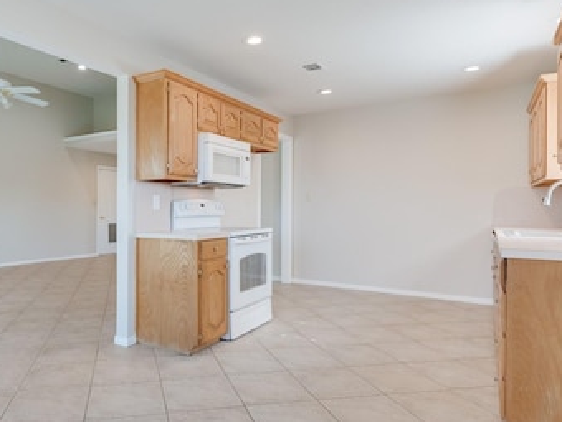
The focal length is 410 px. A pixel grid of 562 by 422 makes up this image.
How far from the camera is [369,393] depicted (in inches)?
104

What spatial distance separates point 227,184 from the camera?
399 cm

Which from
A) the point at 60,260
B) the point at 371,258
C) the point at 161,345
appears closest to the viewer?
the point at 161,345

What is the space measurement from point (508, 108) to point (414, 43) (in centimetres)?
205

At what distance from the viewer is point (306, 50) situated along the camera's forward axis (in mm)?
3669

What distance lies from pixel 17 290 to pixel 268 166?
3.87m

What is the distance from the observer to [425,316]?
4.55 m

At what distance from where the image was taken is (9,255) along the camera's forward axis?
6.51 metres

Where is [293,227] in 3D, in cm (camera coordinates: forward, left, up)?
(622, -11, -23)

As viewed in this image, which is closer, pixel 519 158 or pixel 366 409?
pixel 366 409

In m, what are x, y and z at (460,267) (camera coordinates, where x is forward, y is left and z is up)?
(5.38, -1.99, -0.64)

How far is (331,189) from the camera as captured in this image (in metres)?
5.99

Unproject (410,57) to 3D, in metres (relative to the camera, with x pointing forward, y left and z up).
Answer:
(4.00, -1.11, 1.39)

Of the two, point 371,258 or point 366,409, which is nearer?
point 366,409

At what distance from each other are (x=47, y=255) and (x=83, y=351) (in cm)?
517

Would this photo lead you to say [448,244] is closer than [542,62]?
No

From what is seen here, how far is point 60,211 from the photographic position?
739cm

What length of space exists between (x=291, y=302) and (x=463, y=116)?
9.71 feet

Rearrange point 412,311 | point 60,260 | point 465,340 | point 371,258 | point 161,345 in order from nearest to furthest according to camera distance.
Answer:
point 161,345
point 465,340
point 412,311
point 371,258
point 60,260

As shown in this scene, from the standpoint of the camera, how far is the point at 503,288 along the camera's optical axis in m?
2.28

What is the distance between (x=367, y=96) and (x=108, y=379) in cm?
431

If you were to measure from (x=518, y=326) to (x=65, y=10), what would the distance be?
10.5 ft

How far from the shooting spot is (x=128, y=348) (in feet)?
10.2
